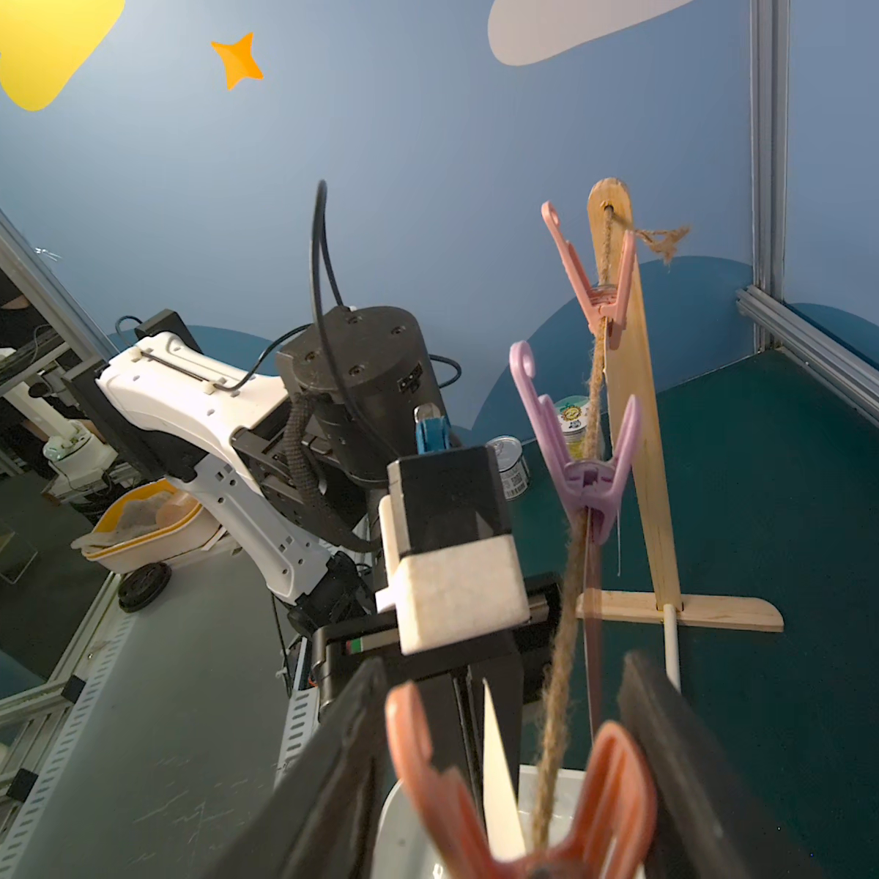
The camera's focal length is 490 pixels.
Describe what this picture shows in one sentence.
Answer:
A gripper holds an orange clothespin on a rope strung from a wooden stand, with two more clothespins clipped further along it and a black and white robot arm alongside.
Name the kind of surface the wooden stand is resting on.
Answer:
It rests on a flat, dark green surface.
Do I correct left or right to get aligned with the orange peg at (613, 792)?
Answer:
From what I can see, right.
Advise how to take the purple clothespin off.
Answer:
Squeeze its two handles together, then lift.
